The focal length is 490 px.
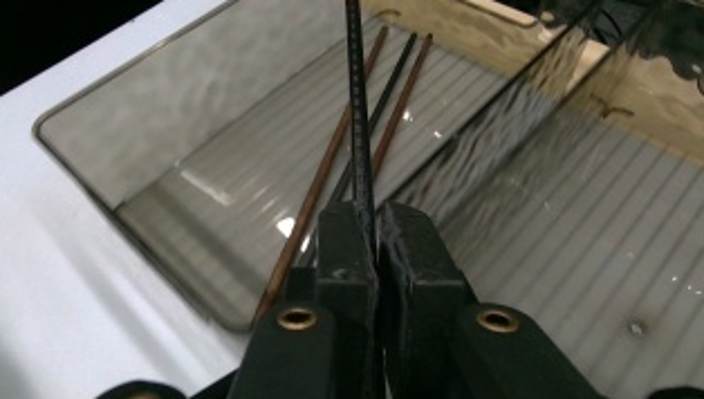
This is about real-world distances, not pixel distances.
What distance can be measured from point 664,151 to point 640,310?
0.105 metres

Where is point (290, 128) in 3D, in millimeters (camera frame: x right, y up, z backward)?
(-39, 45, -307)

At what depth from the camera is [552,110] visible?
207 millimetres

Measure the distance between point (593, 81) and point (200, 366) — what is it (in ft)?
0.730

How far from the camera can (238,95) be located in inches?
12.06

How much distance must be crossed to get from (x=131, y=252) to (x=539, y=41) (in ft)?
0.898

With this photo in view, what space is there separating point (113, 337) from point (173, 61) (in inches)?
5.78

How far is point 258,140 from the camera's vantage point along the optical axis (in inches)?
11.93

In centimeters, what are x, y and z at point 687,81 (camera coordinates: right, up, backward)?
(17.7, 6.3, -27.0)

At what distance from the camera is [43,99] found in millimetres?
337

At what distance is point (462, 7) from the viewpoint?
33.5 cm

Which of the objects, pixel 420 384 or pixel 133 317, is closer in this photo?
pixel 420 384

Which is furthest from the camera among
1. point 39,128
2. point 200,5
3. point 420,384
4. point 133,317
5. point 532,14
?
point 200,5

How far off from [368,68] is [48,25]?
0.314 m

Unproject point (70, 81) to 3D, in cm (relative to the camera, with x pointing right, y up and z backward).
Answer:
(-20.9, 8.8, -34.9)

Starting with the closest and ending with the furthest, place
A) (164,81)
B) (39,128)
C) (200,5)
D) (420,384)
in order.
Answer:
(420,384)
(39,128)
(164,81)
(200,5)

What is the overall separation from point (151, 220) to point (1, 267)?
3.40 inches

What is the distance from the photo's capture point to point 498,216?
256 millimetres

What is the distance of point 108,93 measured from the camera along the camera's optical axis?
0.775 ft

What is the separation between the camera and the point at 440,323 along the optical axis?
0.236 ft

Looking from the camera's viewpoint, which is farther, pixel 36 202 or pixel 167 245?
pixel 36 202

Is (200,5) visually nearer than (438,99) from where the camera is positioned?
No

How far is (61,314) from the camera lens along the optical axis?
0.790ft
